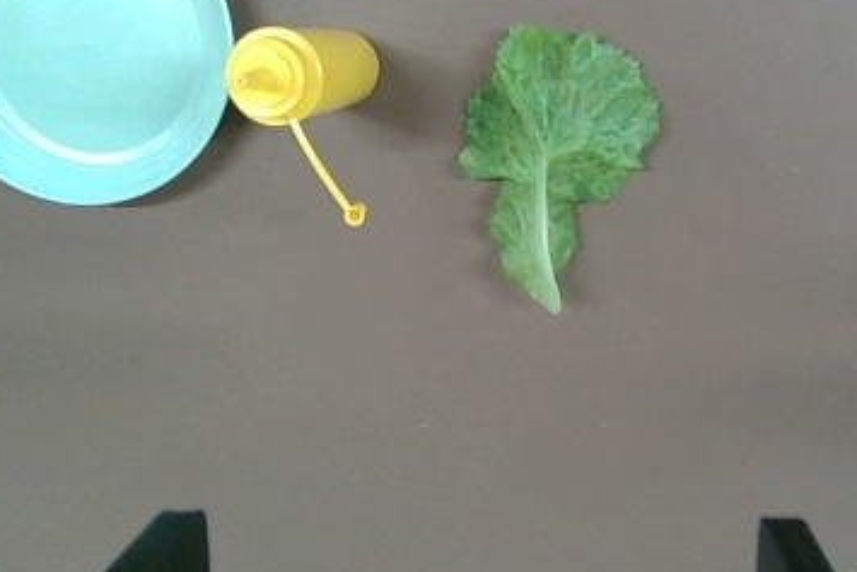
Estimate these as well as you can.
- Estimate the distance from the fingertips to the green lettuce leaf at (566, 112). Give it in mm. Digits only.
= 426
